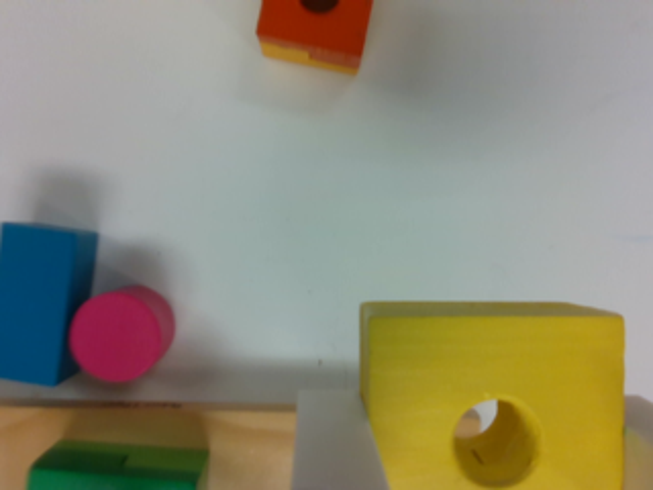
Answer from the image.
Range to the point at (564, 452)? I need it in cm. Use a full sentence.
The point at (564, 452) is at a depth of 11.6 cm.

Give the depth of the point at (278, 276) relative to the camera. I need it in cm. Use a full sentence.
Relative to the camera, the point at (278, 276) sits at a depth of 26.8 cm.

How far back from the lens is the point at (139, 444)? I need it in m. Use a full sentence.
The depth of the point at (139, 444) is 0.253 m.

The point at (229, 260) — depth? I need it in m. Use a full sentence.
The range from the camera to the point at (229, 260) is 0.267 m.

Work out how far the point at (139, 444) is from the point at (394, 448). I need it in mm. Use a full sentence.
Taking depth into account, the point at (139, 444) and the point at (394, 448) are 170 mm apart.

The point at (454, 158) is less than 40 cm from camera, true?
Yes

